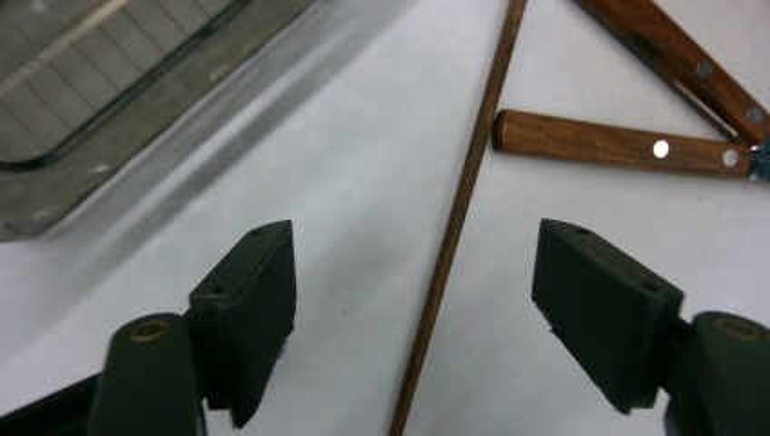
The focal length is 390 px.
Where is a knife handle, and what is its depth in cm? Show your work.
Location: (527, 133)
Endpoints: (495, 129), (748, 166)
Apparent size = √((748 − 495)² + (166 − 129)²) = 256 px
True size ≈ 9.7 cm
Depth = focal length × true size ÷ apparent size = 390 × 9.7 ÷ 256 = 14.8 cm
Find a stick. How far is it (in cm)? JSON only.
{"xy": [482, 129], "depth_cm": 14.7}
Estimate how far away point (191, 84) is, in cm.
12.3
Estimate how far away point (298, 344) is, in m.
0.142
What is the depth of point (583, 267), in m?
0.081
